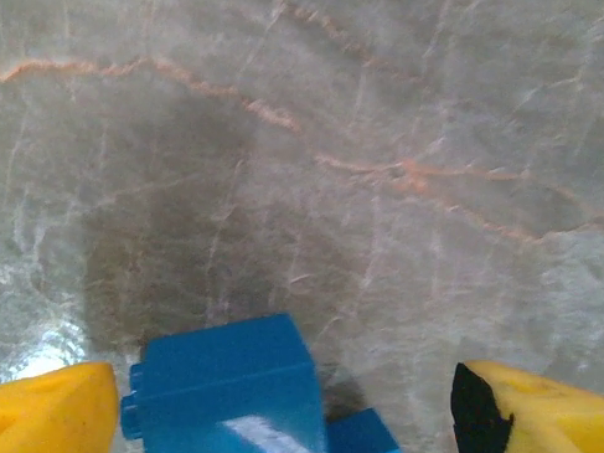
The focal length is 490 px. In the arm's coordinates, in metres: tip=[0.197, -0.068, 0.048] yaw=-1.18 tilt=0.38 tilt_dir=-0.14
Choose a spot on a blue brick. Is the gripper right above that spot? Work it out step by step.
Blue brick: at (221, 405)
Spot straight below the gripper: (266, 361)
Gap right in the image ≈ -0.011 m
Gap up in the image ≈ -0.008 m
Image right, in the arm's axes = (cos(yaw), sin(yaw)) = (cos(-1.18), sin(-1.18)) = (0.381, -0.925)
Image up, in the arm's axes = (-sin(yaw), cos(yaw)) = (0.925, 0.381)
Move = gap right × image right + gap up × image up = -0.011 × (0.381, -0.925) + (-0.008) × (0.925, 0.381) = (-0.012, 0.007) m
Target = tip + move = (0.197, -0.068) + (-0.012, 0.007) = (0.185, -0.061) m
Distance to move = √((-0.012)² + 0.007²) = 0.014 m
Lined up (within 0.02 m)? 0.014 < 0.02, so yes
